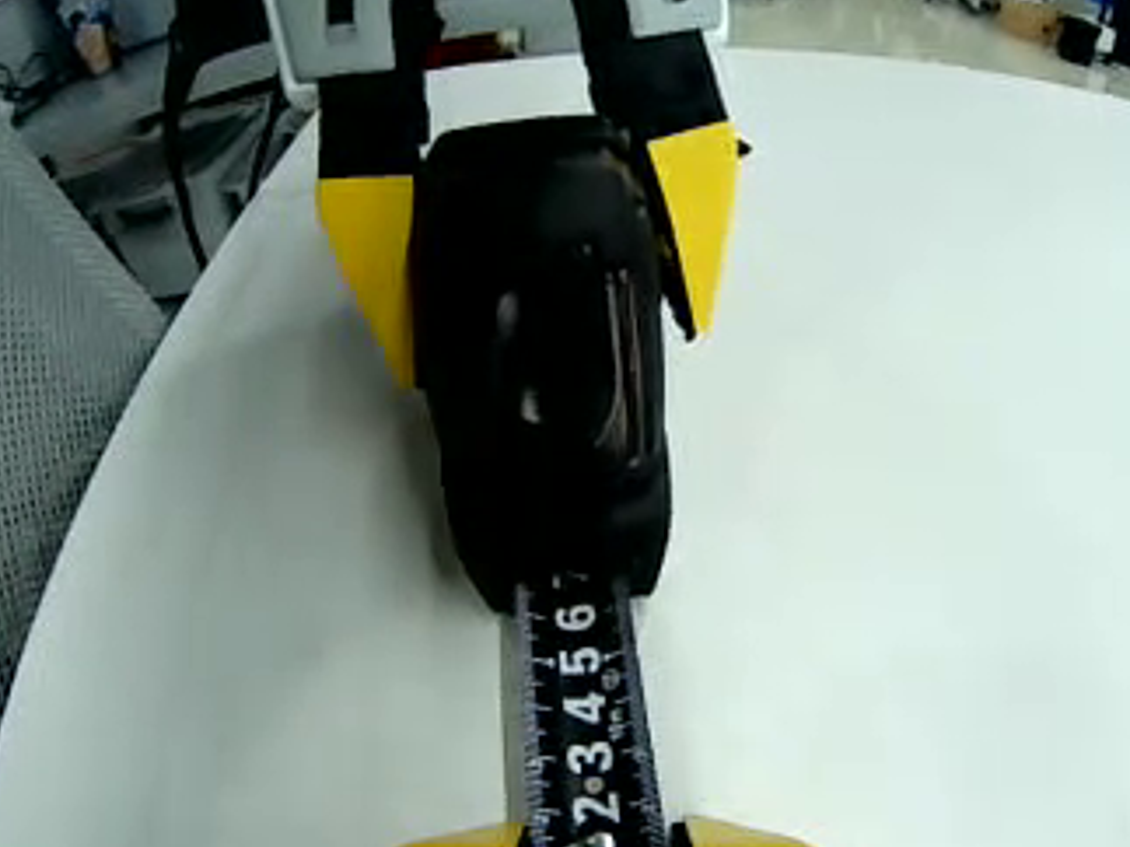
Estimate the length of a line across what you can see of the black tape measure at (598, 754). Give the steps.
Actual size: about 2.2 cm
Opposite edges: (522, 761), (648, 751)
Size in pixels = sqrt((648 - 522)^2 + (761 - 751)^2) = 126 px
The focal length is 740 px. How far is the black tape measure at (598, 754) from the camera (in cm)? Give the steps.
Depth = focal length * actual size / size in pixels = 740 * 2.2 / 126 = 12.9 cm
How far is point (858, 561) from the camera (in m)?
0.164
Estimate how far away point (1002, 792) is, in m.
0.123
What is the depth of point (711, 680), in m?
0.147
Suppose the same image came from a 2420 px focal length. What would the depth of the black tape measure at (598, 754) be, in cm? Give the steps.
Depth = focal length * actual size / size in pixels = 2420 * 2.2 / 126 = 42.3 cm
